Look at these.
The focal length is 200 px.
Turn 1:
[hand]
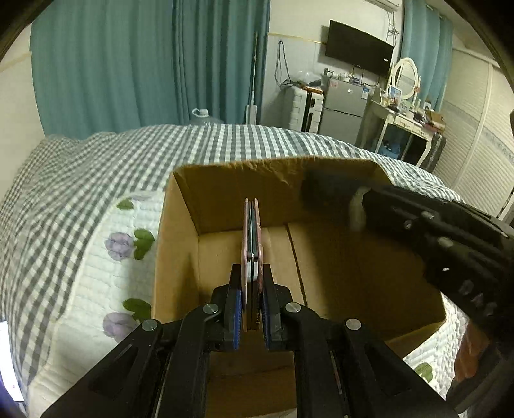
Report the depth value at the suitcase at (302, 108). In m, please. Around 1.41 m.
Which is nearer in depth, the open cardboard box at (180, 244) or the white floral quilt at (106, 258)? Looks like the open cardboard box.
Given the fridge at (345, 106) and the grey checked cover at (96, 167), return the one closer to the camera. The grey checked cover is in front.
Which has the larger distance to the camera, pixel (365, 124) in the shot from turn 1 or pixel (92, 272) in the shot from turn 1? Pixel (365, 124) in the shot from turn 1.
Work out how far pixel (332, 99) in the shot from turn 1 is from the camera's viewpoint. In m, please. I'd say 1.34 m.
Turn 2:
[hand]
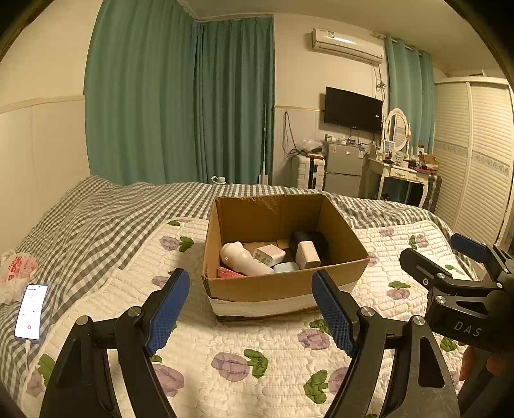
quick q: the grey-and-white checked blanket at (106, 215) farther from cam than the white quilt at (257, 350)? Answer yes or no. yes
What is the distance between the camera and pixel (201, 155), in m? It's roughly 2.23 m from the lens.
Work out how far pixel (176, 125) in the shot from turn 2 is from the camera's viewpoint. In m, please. Pixel (176, 125) in the shot from turn 2 sits about 1.66 m away.
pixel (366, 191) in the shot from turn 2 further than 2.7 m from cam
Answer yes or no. no
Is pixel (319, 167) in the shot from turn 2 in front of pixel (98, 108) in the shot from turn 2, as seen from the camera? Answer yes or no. no
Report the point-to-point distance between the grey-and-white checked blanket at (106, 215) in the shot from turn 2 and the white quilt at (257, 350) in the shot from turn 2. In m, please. Around 0.41 m, point to point.
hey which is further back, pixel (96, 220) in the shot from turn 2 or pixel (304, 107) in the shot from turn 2 It would be pixel (304, 107) in the shot from turn 2.
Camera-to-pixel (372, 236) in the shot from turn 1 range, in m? 0.20 m, roughly.
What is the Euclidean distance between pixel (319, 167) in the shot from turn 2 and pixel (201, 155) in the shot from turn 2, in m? Roughly 1.37 m.
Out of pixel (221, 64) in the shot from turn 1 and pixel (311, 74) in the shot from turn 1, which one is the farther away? That's pixel (221, 64) in the shot from turn 1.
